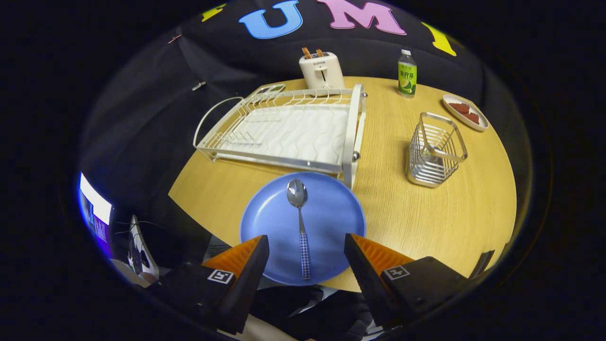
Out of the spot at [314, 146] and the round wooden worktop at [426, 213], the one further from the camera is the spot at [314, 146].
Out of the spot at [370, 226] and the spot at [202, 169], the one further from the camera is the spot at [202, 169].
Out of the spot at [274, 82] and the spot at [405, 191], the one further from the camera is the spot at [274, 82].
